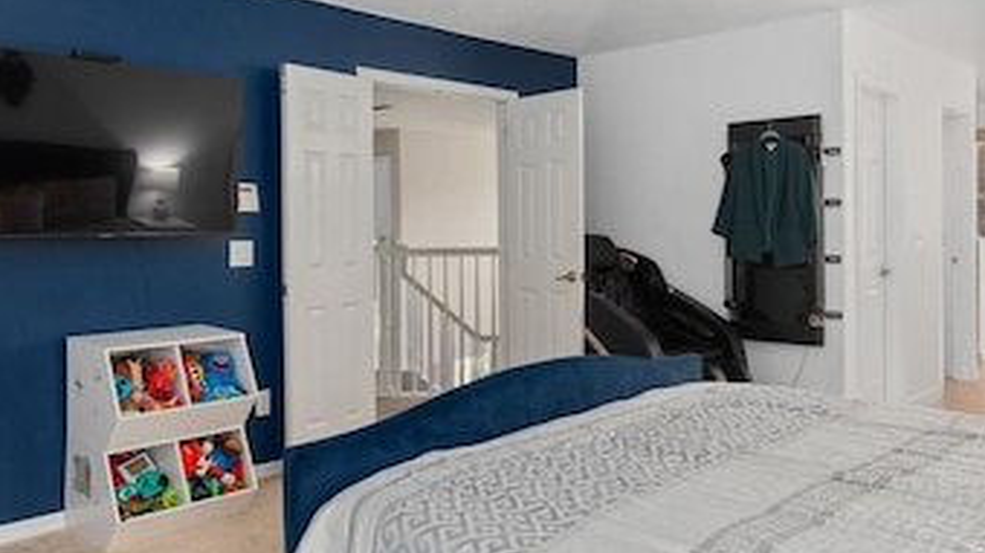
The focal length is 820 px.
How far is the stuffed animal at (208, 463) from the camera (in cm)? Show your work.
Edges: (182, 471), (245, 458)
Physical size ≈ 26.9 cm
Apparent size = √((245 − 182)² + (471 − 458)²) = 64 px
Depth = focal length × physical size ÷ apparent size = 820 × 26.9 ÷ 64 = 344.7 cm
